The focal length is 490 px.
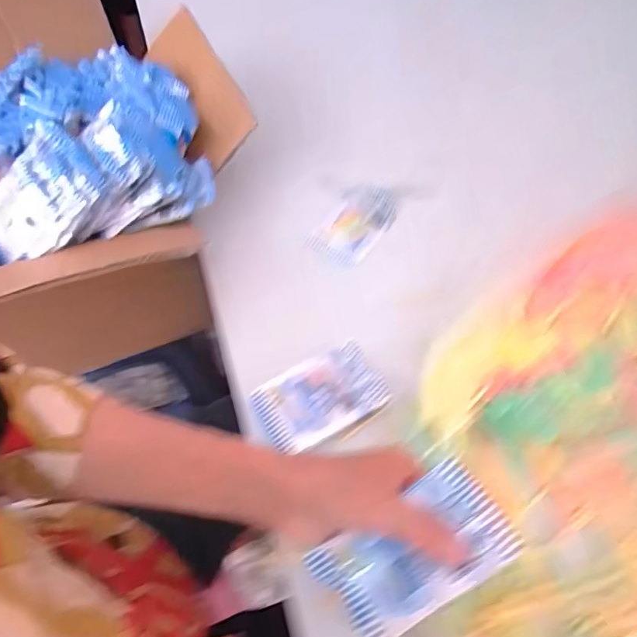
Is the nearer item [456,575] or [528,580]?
[456,575]

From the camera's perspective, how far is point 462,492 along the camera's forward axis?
0.958ft

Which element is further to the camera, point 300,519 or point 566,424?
point 566,424

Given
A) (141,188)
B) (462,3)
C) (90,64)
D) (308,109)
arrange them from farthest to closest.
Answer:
(308,109) > (462,3) > (90,64) > (141,188)

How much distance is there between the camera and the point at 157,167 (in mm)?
496

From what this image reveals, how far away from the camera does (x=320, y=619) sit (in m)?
0.566

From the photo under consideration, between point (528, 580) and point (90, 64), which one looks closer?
point (528, 580)

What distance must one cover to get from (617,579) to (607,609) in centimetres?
2.4

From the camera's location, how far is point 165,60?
0.587 metres

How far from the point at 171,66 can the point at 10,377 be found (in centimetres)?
42.4

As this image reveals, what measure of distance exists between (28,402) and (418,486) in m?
0.255

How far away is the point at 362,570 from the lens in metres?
0.301

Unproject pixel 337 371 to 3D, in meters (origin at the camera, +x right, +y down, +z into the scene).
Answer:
(0.017, 0.050, 0.456)

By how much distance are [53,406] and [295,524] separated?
177mm

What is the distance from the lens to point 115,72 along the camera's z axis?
1.928 feet

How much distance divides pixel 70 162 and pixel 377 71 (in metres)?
1.036

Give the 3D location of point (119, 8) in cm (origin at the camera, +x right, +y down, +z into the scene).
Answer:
(-54.9, -85.7, 133.7)

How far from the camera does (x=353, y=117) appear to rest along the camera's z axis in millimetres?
1313

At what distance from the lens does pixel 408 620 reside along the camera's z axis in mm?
282

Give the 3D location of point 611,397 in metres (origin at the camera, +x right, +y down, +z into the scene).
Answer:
(0.253, 0.069, 0.424)

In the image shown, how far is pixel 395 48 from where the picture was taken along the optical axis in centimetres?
125.2

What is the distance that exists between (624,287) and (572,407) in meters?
0.143

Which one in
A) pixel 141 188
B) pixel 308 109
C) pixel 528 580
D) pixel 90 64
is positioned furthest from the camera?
pixel 308 109
